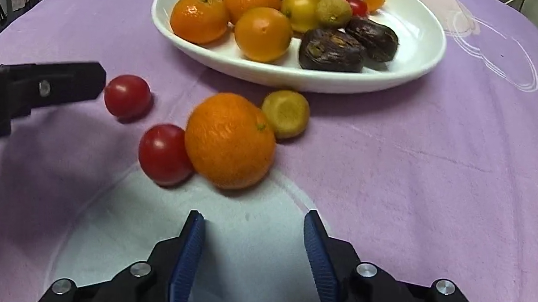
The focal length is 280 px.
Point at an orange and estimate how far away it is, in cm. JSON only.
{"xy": [229, 139], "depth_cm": 11.3}
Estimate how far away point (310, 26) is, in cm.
18.6
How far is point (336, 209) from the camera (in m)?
0.131
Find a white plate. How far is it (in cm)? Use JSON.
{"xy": [421, 34], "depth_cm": 20.0}
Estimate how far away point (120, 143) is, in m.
0.155
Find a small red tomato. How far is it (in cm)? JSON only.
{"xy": [164, 161], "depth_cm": 12.5}
